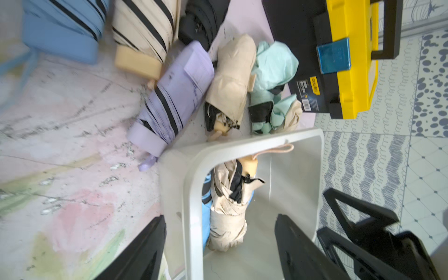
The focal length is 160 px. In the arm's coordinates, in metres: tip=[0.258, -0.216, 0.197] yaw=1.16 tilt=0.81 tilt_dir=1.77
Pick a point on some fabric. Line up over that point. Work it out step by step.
Fabric: pixel (175, 98)
Going straight down, the gripper lands at: (193, 206)
Error right in the picture ≈ 0.032 m (measured in the arm's xy plane; from this camera angle, the point appears left of the landing spot)
Error up in the picture ≈ 0.094 m
Picture right, in the arm's axes = (cos(yaw), sin(yaw)) = (cos(1.16), sin(1.16)) = (0.399, 0.917)
Picture up, in the arm's axes = (-sin(yaw), cos(yaw)) = (-0.917, 0.399)
Move = error right · picture right + error up · picture up = 0.032 · (0.399, 0.917) + 0.094 · (-0.917, 0.399) = (-0.073, 0.067) m
Target = tip + move = (0.258, -0.216) + (-0.073, 0.067) = (0.185, -0.149) m
Distance to move = √((-0.073)² + 0.067²) = 0.099 m
Lined up before the move (within 0.02 m)? 0.099 ≥ 0.02, so no
